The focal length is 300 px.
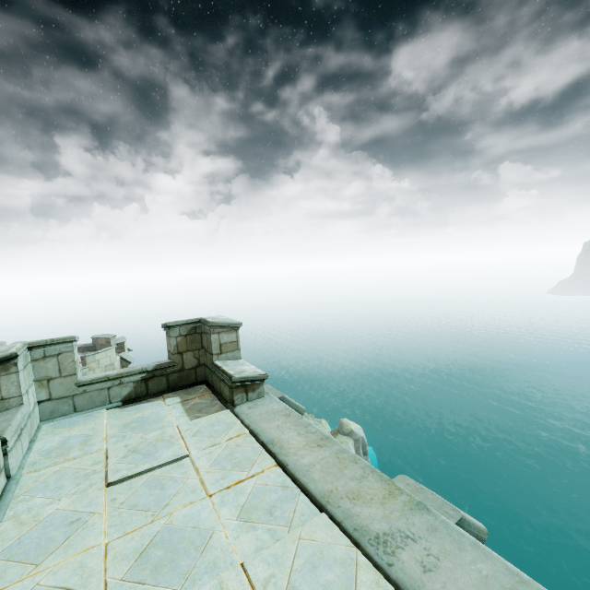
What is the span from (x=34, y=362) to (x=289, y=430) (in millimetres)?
4252

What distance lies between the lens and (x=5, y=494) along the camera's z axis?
3.23 meters

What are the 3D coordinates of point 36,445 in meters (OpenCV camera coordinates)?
(-3.69, 2.15, 4.21)

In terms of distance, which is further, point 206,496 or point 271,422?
point 271,422

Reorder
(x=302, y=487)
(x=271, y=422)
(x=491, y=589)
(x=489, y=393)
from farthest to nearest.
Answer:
(x=489, y=393) → (x=271, y=422) → (x=302, y=487) → (x=491, y=589)

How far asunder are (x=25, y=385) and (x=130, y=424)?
5.11ft

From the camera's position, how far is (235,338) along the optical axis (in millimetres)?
6000

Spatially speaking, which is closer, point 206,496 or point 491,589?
point 491,589

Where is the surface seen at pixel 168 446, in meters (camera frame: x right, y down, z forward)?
(-1.72, 2.05, 4.00)

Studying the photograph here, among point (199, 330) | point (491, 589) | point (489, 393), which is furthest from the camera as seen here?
point (489, 393)

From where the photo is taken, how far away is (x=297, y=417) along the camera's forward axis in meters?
4.51

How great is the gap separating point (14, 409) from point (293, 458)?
397cm

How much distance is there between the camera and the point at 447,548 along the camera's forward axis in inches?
92.2

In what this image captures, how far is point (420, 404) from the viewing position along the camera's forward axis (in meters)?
68.4

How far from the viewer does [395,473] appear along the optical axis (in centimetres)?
3950

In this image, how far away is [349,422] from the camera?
33.8 m

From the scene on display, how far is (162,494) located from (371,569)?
222cm

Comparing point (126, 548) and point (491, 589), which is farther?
point (126, 548)

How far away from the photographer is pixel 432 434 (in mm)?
47406

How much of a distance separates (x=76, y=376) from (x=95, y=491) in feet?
8.36

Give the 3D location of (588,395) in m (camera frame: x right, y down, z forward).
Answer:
(56.89, 19.38, 57.16)

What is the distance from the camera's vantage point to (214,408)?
5094 mm

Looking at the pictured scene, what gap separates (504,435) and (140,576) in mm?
57725
